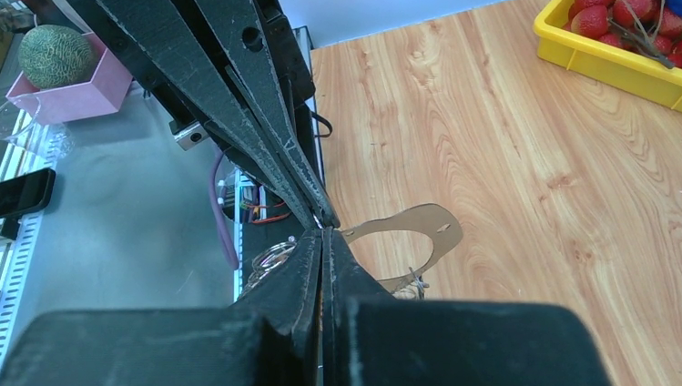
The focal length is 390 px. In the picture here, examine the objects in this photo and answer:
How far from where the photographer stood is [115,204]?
588 mm

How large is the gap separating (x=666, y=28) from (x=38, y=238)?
0.907 m

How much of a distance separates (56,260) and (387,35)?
623 mm

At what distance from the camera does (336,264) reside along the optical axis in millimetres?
106

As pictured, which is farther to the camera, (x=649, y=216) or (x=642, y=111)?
(x=642, y=111)

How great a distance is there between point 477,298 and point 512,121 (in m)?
0.240

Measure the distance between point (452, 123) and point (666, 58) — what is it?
23.2cm

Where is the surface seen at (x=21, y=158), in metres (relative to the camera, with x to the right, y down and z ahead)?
(-0.582, -0.062, 0.676)

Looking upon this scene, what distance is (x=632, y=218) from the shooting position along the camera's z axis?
0.443 meters

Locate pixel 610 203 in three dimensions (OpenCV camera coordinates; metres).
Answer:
(0.305, 0.012, 0.454)

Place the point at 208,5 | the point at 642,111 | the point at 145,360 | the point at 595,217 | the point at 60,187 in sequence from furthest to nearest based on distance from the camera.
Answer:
the point at 60,187 → the point at 642,111 → the point at 595,217 → the point at 208,5 → the point at 145,360

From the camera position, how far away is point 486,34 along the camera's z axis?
59.7cm

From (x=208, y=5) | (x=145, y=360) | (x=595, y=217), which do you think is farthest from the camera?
(x=595, y=217)

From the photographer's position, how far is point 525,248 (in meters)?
0.450

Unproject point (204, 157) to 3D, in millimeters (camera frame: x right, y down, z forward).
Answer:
(-212, -54, 594)

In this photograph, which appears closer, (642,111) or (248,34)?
(248,34)

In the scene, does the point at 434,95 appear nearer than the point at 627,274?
No

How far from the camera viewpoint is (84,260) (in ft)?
1.813

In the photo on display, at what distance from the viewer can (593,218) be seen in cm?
45.1

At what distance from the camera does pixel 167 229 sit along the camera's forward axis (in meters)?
0.548

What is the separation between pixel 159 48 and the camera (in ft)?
0.451

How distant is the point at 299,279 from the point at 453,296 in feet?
1.260

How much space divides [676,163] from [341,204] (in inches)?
15.29
